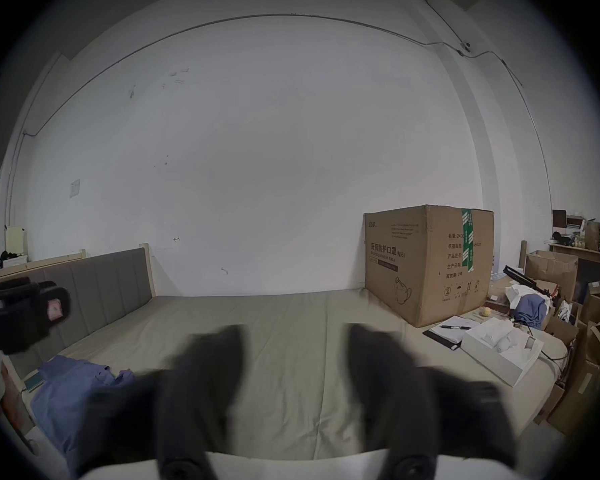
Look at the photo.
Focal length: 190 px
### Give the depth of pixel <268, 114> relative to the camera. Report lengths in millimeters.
1118 millimeters

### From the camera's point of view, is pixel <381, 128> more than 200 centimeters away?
No

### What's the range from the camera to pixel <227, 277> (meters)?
1.159 meters

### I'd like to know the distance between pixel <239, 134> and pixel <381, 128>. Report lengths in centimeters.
100.6 centimeters

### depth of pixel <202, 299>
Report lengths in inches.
41.8 inches

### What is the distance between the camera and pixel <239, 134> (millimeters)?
1111 millimeters

